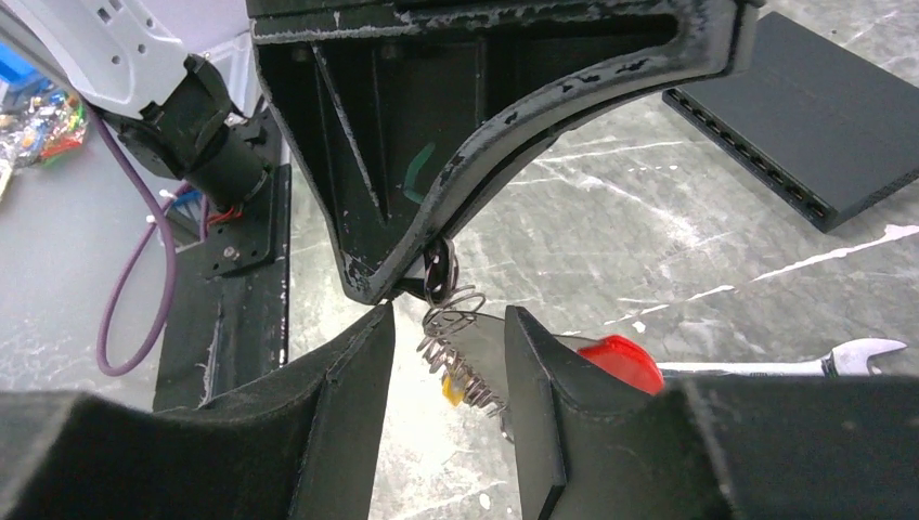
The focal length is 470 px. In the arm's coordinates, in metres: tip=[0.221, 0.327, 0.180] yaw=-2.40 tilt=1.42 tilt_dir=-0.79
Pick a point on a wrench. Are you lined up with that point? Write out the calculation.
Wrench: at (846, 358)
Where the gripper would land if it went straight down: (449, 316)
Gap right in the picture: about 0.171 m
Gap up in the picture: about 0.022 m (measured in the arm's xy plane; from this camera angle, the point appears below the landing spot)
Picture right, in the arm's axes = (cos(yaw), sin(yaw)) = (cos(-2.40), sin(-2.40)) = (-0.737, -0.675)
Picture up, in the arm's axes = (-sin(yaw), cos(yaw)) = (0.675, -0.737)
Move = gap right * picture right + gap up * picture up = 0.171 * (-0.737, -0.675) + 0.022 * (0.675, -0.737) = (-0.111, -0.132) m
New position = tip + move = (0.221, 0.327) + (-0.111, -0.132) = (0.110, 0.195) m
Length of the move = sqrt((-0.111)^2 + (-0.132)^2) = 0.172 m
Lined up (within 0.02 m)? 0.172 >= 0.02, so no
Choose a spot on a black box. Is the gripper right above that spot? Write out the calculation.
Black box: at (812, 118)
Where the gripper would land if it went straight down: (449, 316)
Gap right in the picture: about 0.201 m
Gap up in the picture: about 0.175 m
Picture right, in the arm's axes = (cos(yaw), sin(yaw)) = (cos(-2.40), sin(-2.40)) = (-0.737, -0.675)
Picture up, in the arm's axes = (-sin(yaw), cos(yaw)) = (0.675, -0.737)
Move = gap right * picture right + gap up * picture up = 0.201 * (-0.737, -0.675) + 0.175 * (0.675, -0.737) = (-0.030, -0.265) m
New position = tip + move = (0.221, 0.327) + (-0.030, -0.265) = (0.191, 0.062) m
Length of the move = sqrt((-0.030)^2 + (-0.265)^2) = 0.267 m
Lined up (within 0.02 m)? 0.267 >= 0.02, so no
